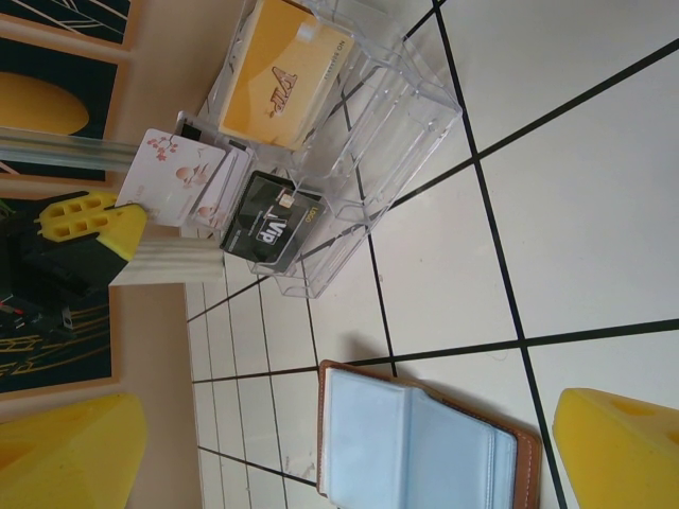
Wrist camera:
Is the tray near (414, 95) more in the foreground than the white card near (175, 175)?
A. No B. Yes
B
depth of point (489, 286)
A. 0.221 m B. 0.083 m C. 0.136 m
A
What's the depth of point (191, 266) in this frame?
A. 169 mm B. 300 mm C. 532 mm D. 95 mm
C
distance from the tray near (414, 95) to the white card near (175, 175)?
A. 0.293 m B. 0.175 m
B
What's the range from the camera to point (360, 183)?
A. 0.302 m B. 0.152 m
A
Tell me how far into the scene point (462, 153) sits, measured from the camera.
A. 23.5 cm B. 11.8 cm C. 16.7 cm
A
